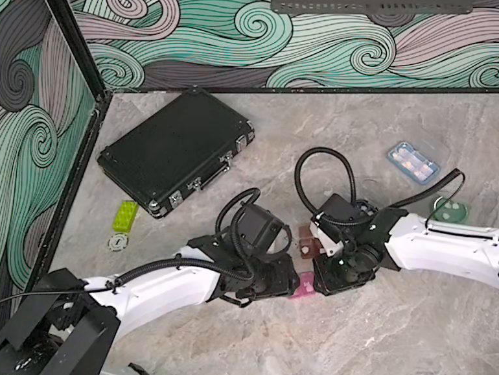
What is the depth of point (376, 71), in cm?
124.2
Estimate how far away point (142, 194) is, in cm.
96.4
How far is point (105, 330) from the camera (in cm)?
43.2
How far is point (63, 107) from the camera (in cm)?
111.2
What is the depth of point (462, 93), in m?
1.23
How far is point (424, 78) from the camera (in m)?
1.25
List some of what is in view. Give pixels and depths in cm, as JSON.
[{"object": "black hard case", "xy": [162, 159], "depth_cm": 102.3}, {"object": "clear blue rectangular pillbox", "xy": [418, 165], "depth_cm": 107.9}]
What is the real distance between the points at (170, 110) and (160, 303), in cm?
65.3
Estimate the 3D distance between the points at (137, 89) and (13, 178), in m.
0.42
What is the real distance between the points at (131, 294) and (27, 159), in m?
0.62
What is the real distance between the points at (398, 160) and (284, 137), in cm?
27.8
